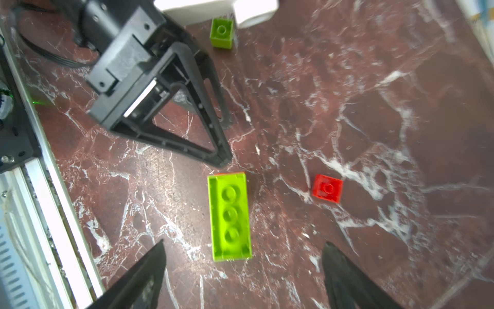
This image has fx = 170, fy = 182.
| range to the red block | 10.0 inches |
| the red block est. width | 1.5 inches |
| the green lego brick at (227, 186) width | 1.3 inches |
| the green lego brick at (227, 186) depth from viewpoint | 5.8 inches |
